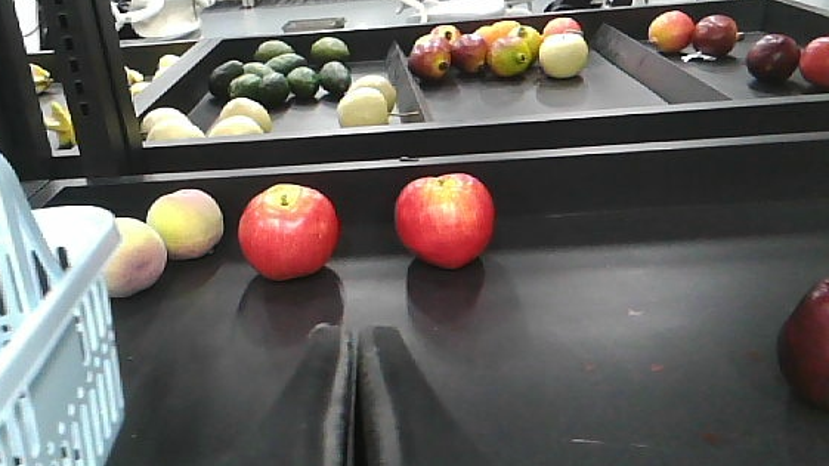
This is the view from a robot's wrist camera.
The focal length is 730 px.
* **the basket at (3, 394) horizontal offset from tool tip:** 144 mm to the left
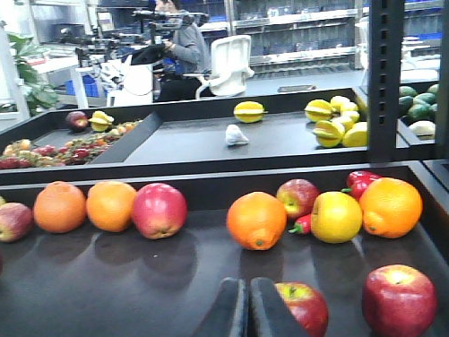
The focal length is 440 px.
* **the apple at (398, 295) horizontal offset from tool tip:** 163 mm to the right
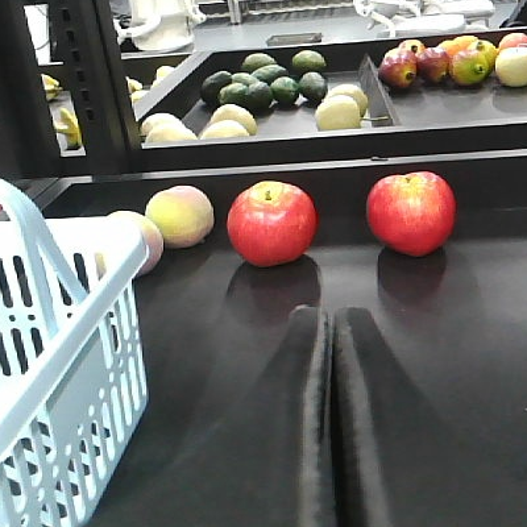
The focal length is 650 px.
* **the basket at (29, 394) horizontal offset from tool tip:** 145 mm to the left
